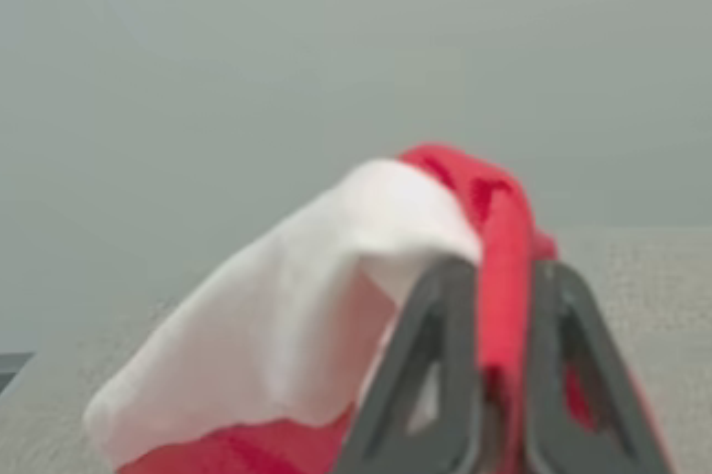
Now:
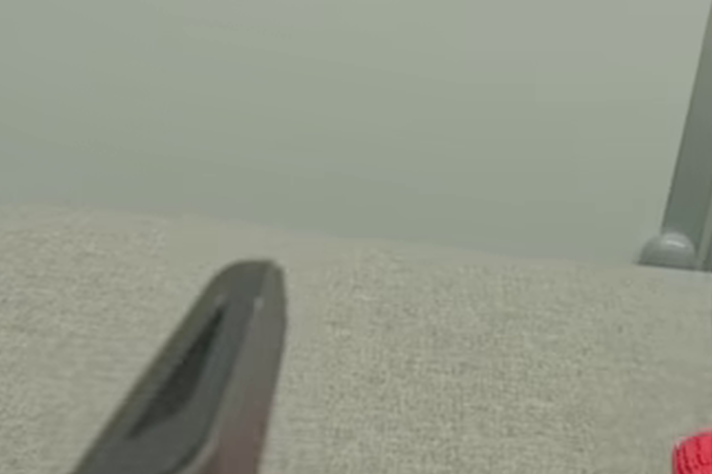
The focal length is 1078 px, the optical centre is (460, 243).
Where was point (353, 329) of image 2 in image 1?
out of view
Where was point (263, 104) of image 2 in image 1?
[605, 52]
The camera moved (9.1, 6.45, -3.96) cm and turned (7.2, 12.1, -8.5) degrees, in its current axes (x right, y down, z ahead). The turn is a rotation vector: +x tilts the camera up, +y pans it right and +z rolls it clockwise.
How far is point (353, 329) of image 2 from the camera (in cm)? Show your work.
In image 1: out of view, so can't triangulate
Depth by eye ≈ 38.1 cm
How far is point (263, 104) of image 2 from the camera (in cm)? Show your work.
In image 1: (605, 52)
Lens distortion: small
Corrected for the turn = (605, 52) rotated by (-7.2, -12.1, 8.5) degrees = (393, 197)
Disparity in x = 393 - 263 = 130 px
Pixels from centre = 393 - 460 = -67 px
Depth = (focal length · move right - pixels from centre · move ahead) / disparity = (1078 · 9.1 - (-67) · (-3.96)) / 130 = (9809.8 - 265.32) / 130 = 9544.48 / 130 = 73.4 cm
